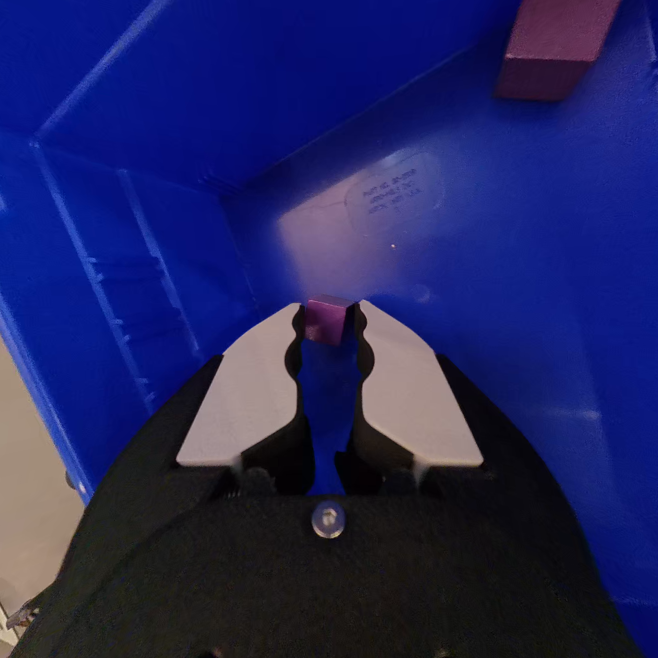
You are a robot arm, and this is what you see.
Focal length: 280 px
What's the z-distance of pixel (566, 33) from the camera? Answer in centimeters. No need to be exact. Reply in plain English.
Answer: The distance between the camera and pixel (566, 33) comes out to 8 centimeters.
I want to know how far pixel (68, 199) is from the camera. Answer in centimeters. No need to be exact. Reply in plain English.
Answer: From the look of it, pixel (68, 199) is 10 centimeters from the camera.
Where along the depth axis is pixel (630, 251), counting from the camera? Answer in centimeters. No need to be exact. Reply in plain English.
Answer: The estimated depth of pixel (630, 251) from the camera is 11 centimeters.
